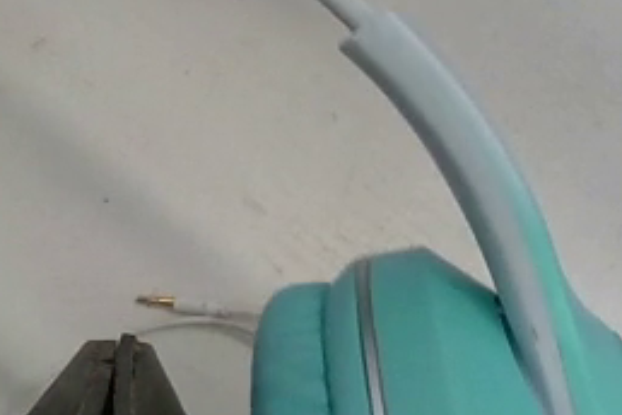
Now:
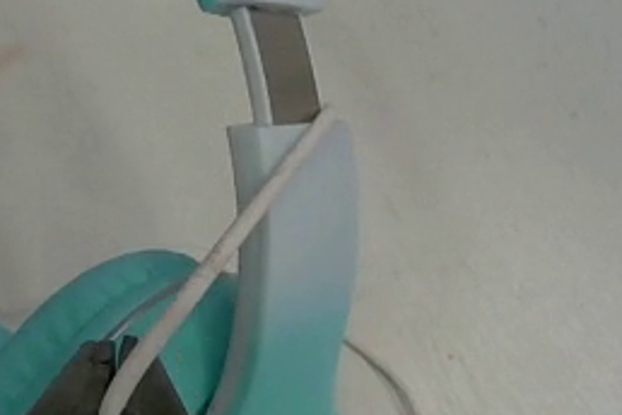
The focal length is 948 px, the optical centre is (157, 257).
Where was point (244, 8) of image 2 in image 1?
moved
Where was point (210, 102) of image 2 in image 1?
[28, 144]
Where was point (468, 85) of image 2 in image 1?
[293, 44]
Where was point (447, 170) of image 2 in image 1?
[297, 142]
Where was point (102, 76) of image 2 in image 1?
out of view
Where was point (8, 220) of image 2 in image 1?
out of view
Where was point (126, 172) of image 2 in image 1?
out of view
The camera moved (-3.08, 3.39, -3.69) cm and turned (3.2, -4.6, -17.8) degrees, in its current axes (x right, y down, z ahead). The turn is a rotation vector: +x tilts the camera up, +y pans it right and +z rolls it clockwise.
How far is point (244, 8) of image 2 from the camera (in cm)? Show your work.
Match in image 1: it moved, so can't triangulate
Depth by eye ≈ 14.9 cm
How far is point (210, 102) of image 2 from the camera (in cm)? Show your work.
Match in image 1: (28, 144)
Lens distortion: small
With the camera's turn undone = (28, 144) rotated by (-3.2, 4.6, 17.8) degrees = (136, 175)
Shift in x = 136 - 210 = -74 px
Pixels from centre = 136 - 157 = -21 px
Depth = (focal length × move right - pixels from centre × move ahead) / shift = (948 × (-3.08) - (-21) × (-3.69)) / (-74) = (-2919.84 - 77.49) / (-74) = -2997.33 / (-74) = 40.5 cm
